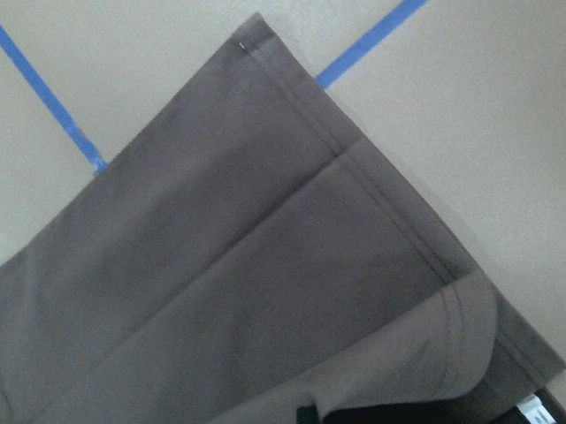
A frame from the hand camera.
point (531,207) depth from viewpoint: 0.238 m
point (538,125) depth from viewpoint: 0.236 m
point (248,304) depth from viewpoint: 0.266 m
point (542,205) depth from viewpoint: 0.237 m
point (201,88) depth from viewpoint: 0.269 m
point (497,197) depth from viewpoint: 0.241 m
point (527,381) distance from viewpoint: 0.234 m
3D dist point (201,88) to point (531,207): 0.215 m
